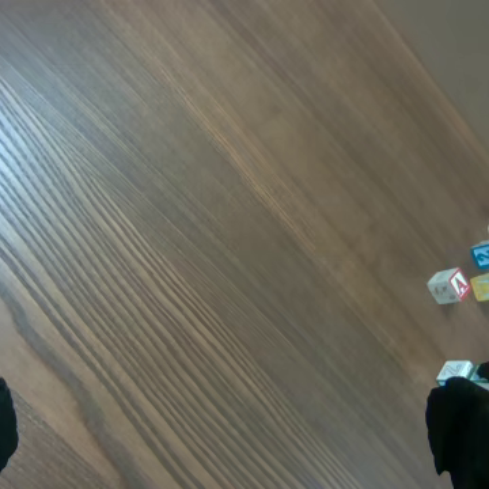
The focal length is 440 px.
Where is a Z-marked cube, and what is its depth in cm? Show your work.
Pixel: (447, 284)
Edge pixels: (433, 294), (465, 279)
Size in pixels = √((465 - 433)² + (294 - 279)²) = 35 px
True size ≈ 3.9 cm
Distance from the camera = focal length × true size / size in pixels = 440 × 3.9 / 35 = 49.0 cm
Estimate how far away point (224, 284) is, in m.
0.398
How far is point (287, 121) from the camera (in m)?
0.481
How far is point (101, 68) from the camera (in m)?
0.395
